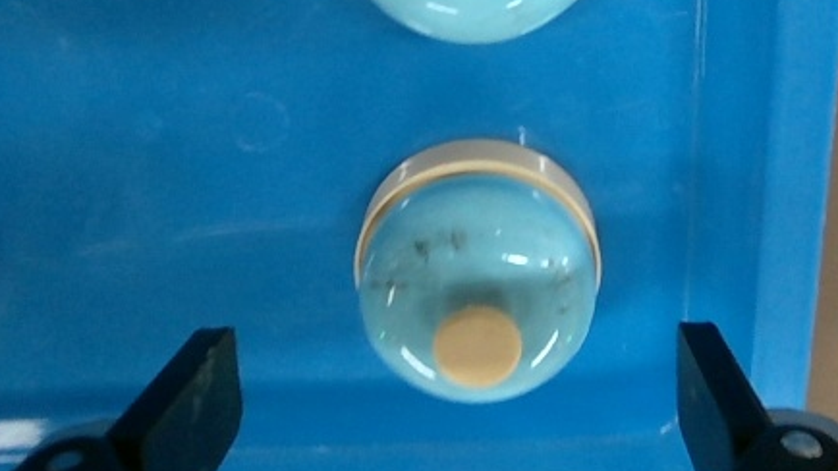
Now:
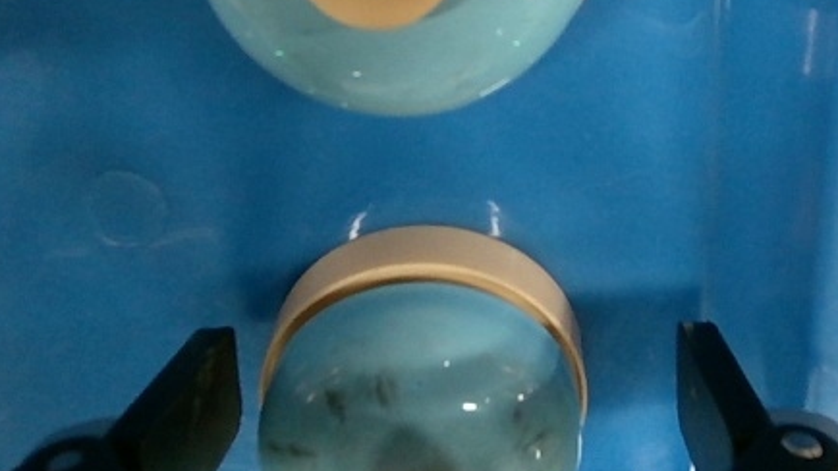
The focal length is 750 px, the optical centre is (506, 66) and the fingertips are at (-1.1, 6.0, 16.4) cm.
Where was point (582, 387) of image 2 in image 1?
[596, 261]
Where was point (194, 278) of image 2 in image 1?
[307, 176]
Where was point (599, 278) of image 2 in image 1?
[609, 184]
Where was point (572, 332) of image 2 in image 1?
[588, 216]
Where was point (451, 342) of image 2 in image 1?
[503, 213]
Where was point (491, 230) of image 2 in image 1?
[529, 144]
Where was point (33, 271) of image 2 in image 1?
[187, 170]
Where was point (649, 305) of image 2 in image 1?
[647, 209]
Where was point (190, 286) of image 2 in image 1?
[304, 182]
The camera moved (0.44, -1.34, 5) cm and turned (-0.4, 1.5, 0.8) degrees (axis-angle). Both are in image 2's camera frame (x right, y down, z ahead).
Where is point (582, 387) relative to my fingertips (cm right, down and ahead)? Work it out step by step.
Match in image 1: (596, 261)
Lens distortion: small
Corrected for the turn = (596, 261) rotated by (0.4, -1.5, -0.8) degrees = (579, 254)
Disparity in y = 254 - 387 = -133 px
Pixels from centre = 254 - 66 = 188 px
Depth = (focal length * move down - pixels from centre * move ahead) / disparity = (750 * (-1.34) - 188 * 5) / (-133) = (-1005 - 940) / (-133) = -1945 / (-133) = 14.6 cm
Right of the camera = (x - centre x) * depth / focal length = (582 - 506) * 14.6 / 750 = 1.5 cm
Down from the camera = (y - centre y) * depth / focal length = (387 - 66) * 14.6 / 750 = 6.2 cm
From the fingertips = (right, down, depth) - fingertips = (1.5, 6.2, 14.6) - (-1.1, 6.0, 16.4) = (2.6, 0.2, -1.8) cm
Between the fingers? maybe
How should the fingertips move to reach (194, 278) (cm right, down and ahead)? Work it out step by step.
Match in image 1: (307, 176)
Lens distortion: small
Corrected for the turn = (307, 176) rotated by (0.4, -1.5, -0.8) degrees = (288, 174)
Disparity in y = 174 - 278 = -104 px
Pixels from centre = 174 - 66 = 108 px
Depth = (focal length * move down - pixels from centre * move ahead) / disparity = (750 * (-1.34) - 108 * 5) / (-104) = (-1005 - 540) / (-104) = -1545 / (-104) = 14.9 cm
Right of the camera = (x - centre x) * depth / focal length = (194 - 506) * 14.9 / 750 = -6.2 cm
Down from the camera = (y - centre y) * depth / focal length = (278 - 66) * 14.9 / 750 = 4.2 cm
From the fingertips = (right, down, depth) - fingertips = (-6.2, 4.2, 14.9) - (-1.1, 6.0, 16.4) = (-5.1, -1.8, -1.5) cm
Between the fingers? no
